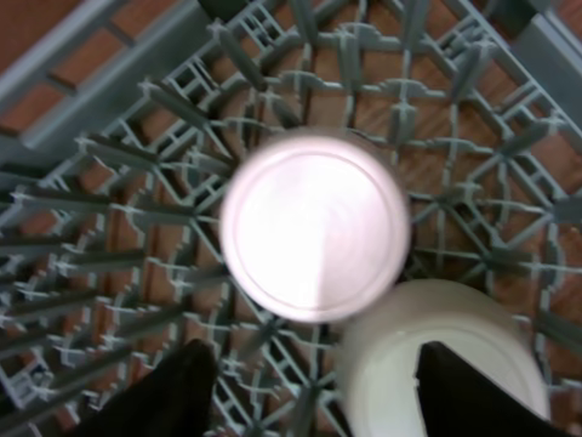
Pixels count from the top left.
[request] Please determine whether point (x=501, y=367) is closer to the camera than point (x=315, y=44).
[reply] Yes
[request] What depth would a depth sensor at the camera report for point (x=404, y=169)?
[reply] 11.2 inches
[request] Say the depth of point (x=79, y=284).
[reply] 13.1 inches
[request] For this image, determine the depth of point (x=513, y=330).
[reply] 7.4 inches
[request] distance from camera to point (x=381, y=55)?
[reply] 11.5 inches
[request] Give the depth of point (x=569, y=97) relative to the camera.
[reply] 9.3 inches
